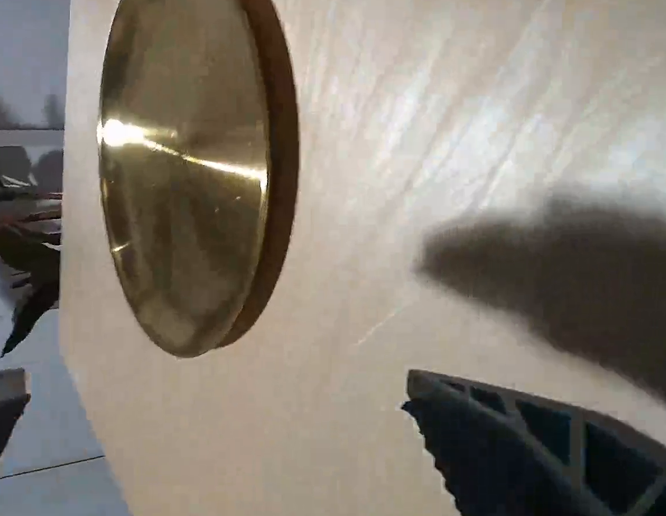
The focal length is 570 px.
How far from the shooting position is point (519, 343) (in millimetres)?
165

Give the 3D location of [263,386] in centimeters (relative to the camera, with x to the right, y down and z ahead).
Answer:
(-3.2, 6.3, 27.7)

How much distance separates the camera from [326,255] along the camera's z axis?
22.9 cm

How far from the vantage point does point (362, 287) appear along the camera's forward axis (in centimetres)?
21.3

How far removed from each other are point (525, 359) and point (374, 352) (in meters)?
0.06

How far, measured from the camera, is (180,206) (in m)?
0.32

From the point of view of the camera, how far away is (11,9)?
1.33 m

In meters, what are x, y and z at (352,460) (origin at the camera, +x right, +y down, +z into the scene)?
(0.009, 0.080, 0.229)

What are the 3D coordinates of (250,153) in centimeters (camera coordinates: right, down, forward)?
(-3.6, -4.7, 25.5)

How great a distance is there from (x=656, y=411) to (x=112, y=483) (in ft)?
7.38

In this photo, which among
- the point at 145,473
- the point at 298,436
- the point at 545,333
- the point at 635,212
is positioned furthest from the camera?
the point at 145,473

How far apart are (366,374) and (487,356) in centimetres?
5.5

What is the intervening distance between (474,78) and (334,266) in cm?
9.0

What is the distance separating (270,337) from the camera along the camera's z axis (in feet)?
0.88

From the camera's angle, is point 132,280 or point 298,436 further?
point 132,280

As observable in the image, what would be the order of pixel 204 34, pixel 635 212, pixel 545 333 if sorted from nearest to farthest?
pixel 635 212, pixel 545 333, pixel 204 34

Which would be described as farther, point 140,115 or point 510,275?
point 140,115

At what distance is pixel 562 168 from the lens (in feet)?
0.49

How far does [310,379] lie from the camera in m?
0.24

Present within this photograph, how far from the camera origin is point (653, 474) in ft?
0.24

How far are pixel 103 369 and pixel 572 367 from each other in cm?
44.1

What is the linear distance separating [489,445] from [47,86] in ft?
5.59

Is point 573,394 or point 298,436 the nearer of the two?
point 573,394
